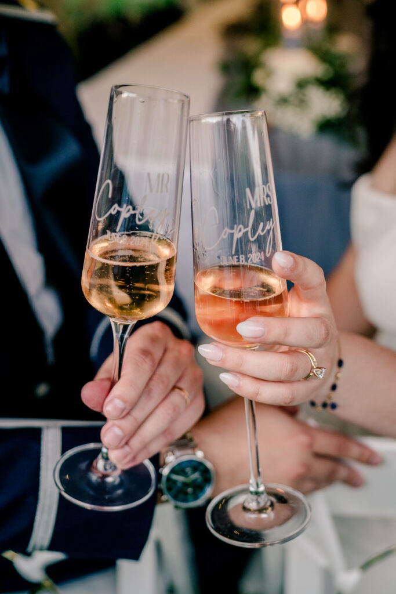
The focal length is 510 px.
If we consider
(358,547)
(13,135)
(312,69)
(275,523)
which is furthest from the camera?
(312,69)

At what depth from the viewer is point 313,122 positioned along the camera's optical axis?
4.25 meters

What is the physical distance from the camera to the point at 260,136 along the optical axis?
0.59m

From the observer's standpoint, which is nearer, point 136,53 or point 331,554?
point 331,554

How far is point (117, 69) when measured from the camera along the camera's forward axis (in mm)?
5387

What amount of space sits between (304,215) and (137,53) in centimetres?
327

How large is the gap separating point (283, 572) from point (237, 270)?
0.58 m

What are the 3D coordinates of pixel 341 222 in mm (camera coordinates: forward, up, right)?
(3549, 520, 999)

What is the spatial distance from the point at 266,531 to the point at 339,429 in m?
0.78

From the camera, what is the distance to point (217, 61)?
5172 millimetres

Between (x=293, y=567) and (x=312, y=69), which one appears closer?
(x=293, y=567)

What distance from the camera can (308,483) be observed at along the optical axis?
91 cm

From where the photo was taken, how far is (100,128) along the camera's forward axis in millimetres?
4699

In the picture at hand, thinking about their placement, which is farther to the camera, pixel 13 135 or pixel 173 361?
pixel 13 135

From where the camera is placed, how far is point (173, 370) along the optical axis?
800 millimetres

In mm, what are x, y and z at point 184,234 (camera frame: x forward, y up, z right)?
(1623, 199, -43)

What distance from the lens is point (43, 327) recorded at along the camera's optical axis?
1.27 m

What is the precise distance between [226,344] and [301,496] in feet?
0.95

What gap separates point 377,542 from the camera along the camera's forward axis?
870mm

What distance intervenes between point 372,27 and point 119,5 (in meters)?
3.81

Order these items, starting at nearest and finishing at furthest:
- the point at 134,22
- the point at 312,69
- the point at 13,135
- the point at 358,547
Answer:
1. the point at 358,547
2. the point at 13,135
3. the point at 312,69
4. the point at 134,22

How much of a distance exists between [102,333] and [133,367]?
39 cm

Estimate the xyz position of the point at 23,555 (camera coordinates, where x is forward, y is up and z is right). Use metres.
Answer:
(0.92, -0.47, -0.32)
